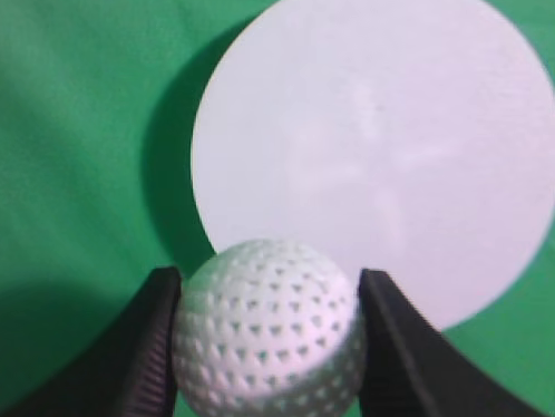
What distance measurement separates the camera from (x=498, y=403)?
0.075 meters

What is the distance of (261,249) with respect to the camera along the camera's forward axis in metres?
0.104

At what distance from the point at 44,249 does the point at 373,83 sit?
13.1 cm

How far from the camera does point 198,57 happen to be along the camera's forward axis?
0.609 ft

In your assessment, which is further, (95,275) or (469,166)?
(95,275)

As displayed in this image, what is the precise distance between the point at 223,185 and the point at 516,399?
11.8 cm

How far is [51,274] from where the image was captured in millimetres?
202

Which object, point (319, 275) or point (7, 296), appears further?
point (7, 296)

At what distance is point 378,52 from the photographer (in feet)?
0.564

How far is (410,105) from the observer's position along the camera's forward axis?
17.5 cm

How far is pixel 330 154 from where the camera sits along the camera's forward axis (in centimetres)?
17.9

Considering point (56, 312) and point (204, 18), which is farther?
point (56, 312)

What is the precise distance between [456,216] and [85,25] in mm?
143

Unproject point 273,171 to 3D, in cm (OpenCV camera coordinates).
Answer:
(-0.1, -1.2, 17.9)

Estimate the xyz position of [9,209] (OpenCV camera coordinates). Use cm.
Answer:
(-9.8, 0.0, 20.0)

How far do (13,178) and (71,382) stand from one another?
143mm

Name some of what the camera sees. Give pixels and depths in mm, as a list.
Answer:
- ball (270, 356): 92 mm
- plate (387, 132): 177 mm

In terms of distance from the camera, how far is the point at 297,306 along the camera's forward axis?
0.311 ft
